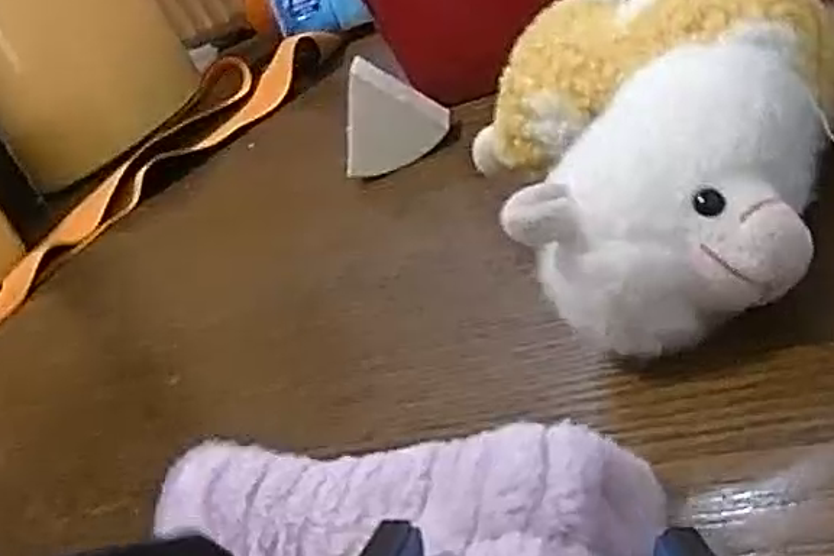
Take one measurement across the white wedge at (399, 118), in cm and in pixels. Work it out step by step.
Actual span ≈ 3.9 cm
Edge pixels: (348, 117), (451, 120)
Span in the image = √((451 - 348)² + (120 - 117)²) = 103 px
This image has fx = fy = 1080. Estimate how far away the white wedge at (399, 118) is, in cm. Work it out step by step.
Distance from the camera = focal length × actual span / span in the image = 1080 × 3.9 / 103 = 40.9 cm
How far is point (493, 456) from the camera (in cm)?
15.5
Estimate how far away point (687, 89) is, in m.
0.234
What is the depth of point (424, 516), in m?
0.153
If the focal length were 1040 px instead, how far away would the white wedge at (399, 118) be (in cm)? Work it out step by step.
Distance from the camera = focal length × actual span / span in the image = 1040 × 3.9 / 103 = 39.4 cm
